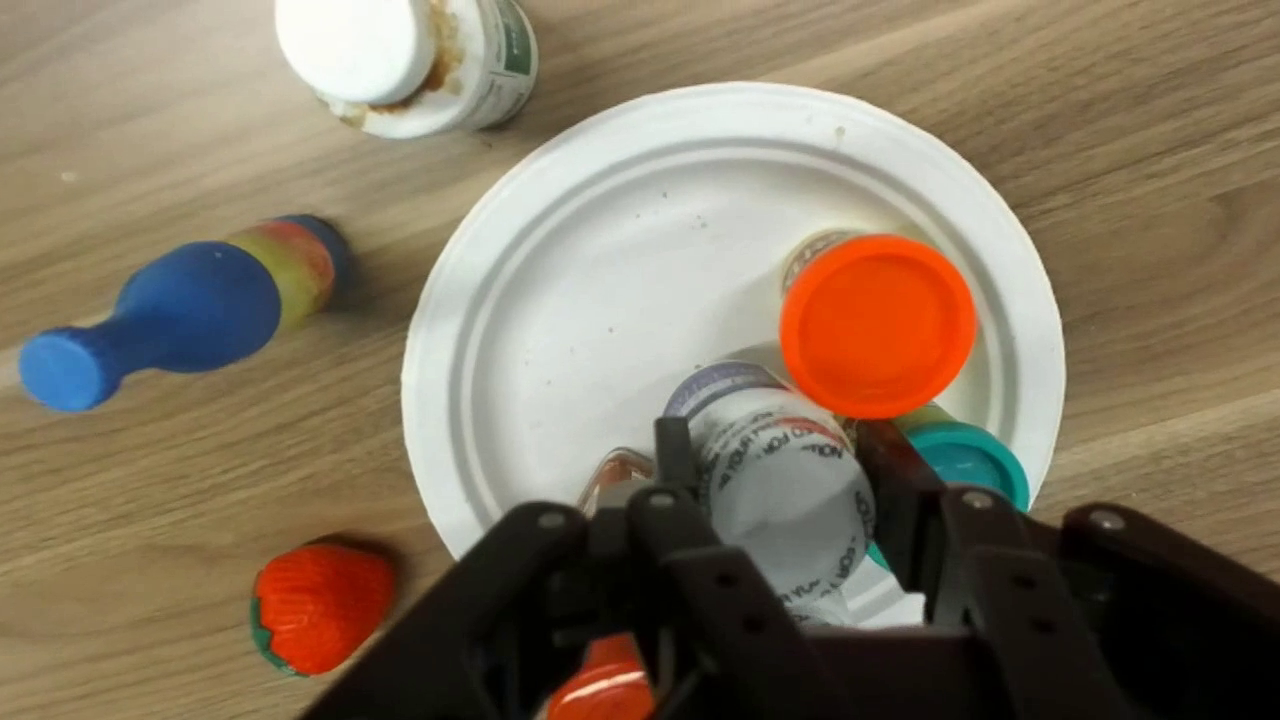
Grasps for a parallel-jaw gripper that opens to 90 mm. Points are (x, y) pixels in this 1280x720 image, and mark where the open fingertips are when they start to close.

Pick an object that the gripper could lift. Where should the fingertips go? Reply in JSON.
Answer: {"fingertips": [[145, 192], [218, 445]]}

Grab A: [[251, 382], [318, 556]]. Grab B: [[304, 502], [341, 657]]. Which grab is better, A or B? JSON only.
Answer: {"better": "B", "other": "finger_hits_object"}

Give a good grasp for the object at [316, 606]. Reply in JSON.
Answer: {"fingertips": [[249, 537], [410, 622]]}

